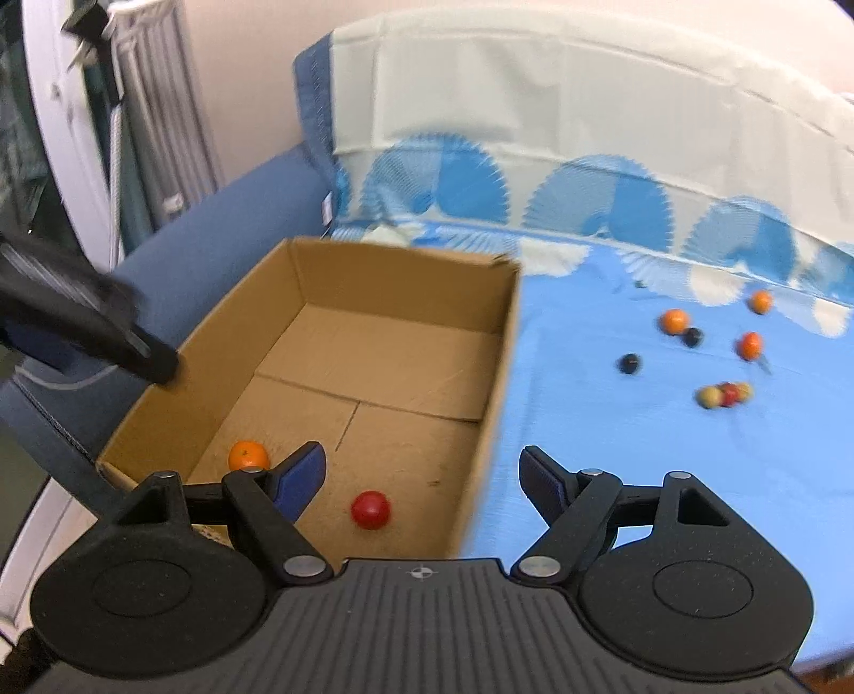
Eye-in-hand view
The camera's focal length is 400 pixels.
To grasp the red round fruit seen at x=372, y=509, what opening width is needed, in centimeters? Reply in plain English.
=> Something like 3.1 cm.
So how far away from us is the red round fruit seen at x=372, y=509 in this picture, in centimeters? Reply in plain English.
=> Somewhere near 29.0 cm.
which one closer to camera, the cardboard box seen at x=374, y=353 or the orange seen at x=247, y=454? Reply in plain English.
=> It's the orange.
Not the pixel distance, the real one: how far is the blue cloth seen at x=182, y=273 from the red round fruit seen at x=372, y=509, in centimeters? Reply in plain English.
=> Best guess: 33.9 cm.
